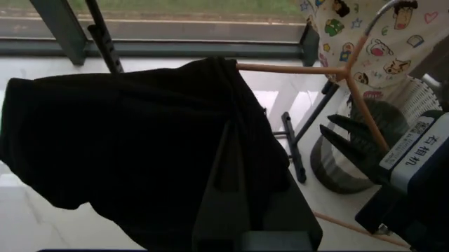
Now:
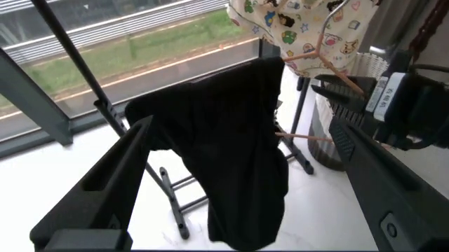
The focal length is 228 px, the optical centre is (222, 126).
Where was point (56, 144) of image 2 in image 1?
[67, 61]
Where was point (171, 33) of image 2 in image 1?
out of view
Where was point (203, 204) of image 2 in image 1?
hidden
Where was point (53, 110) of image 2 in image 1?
[74, 26]
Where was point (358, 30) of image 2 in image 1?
[418, 49]
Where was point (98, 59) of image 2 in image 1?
out of view
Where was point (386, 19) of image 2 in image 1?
out of view
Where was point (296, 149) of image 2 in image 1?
[297, 153]
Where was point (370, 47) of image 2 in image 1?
[425, 75]
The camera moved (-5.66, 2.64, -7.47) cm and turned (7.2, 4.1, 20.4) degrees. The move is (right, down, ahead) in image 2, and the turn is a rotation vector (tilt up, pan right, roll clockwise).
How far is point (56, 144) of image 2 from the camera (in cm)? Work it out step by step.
Match in image 1: (67, 61)
Lens distortion: small
Corrected for the turn = (67, 61) rotated by (-7.2, -4.1, -20.4) degrees = (36, 151)
Shift in x = 36 - 56 = -20 px
Pixels from centre = 36 - 222 = -186 px
Depth = (focal length * move right - pixels from centre * move ahead) / shift = (228 * (-5.66) - (-186) * (-7.47)) / (-20) = (-1290.48 - 1389.42) / (-20) = -2679.9 / (-20) = 134.0 cm
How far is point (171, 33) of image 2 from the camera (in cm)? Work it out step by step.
Match in image 1: out of view, so can't triangulate
Depth ~ 129.2 cm
